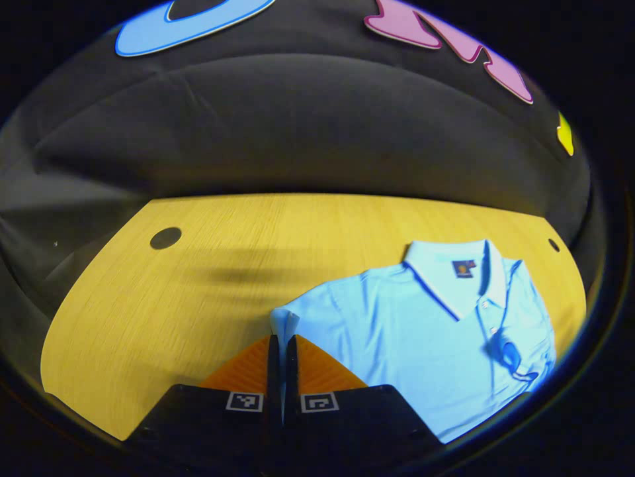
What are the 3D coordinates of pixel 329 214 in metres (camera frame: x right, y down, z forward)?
(0.017, -0.039, 0.301)

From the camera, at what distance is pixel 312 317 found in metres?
0.184

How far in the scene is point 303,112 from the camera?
0.226 metres

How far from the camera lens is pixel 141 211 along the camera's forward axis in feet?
0.987

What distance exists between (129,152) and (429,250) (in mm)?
485

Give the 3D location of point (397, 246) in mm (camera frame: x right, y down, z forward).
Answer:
(103, 11, 258)

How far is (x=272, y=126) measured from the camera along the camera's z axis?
0.780ft

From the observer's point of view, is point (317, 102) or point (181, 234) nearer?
point (317, 102)

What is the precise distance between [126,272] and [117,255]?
0.058 m

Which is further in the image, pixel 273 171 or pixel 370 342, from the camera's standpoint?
pixel 273 171

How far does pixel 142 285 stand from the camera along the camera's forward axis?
178 mm

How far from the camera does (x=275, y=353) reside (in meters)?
0.105

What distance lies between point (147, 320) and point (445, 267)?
0.350m

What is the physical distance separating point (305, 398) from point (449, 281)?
22.8 centimetres

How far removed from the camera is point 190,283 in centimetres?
19.3

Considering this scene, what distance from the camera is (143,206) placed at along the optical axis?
0.328m

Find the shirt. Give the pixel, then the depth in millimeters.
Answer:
(424, 332), 173 millimeters

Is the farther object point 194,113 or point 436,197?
point 436,197
